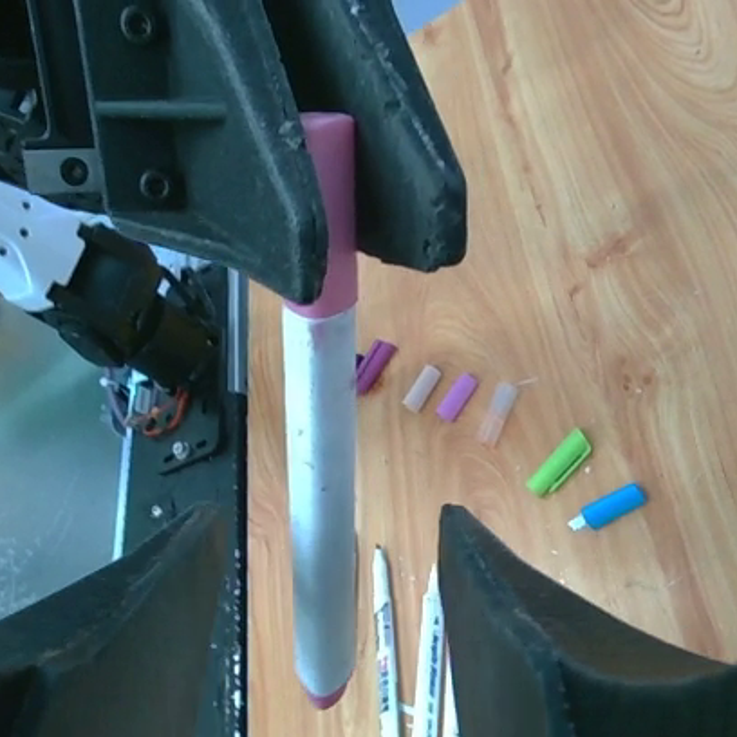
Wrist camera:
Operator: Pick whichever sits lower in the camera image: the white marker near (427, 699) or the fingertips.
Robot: the white marker near (427, 699)
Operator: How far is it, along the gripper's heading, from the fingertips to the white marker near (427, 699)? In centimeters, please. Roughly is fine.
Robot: 5 centimeters
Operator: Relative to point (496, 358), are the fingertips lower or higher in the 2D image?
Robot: lower
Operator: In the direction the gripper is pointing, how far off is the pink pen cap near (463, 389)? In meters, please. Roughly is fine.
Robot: 0.22 meters
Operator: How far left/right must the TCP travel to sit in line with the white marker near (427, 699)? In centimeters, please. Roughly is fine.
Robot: right 4 centimeters
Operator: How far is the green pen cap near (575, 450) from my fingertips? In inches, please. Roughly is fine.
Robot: 10 inches
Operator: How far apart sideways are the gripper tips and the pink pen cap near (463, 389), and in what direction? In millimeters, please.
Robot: right 70 millimeters
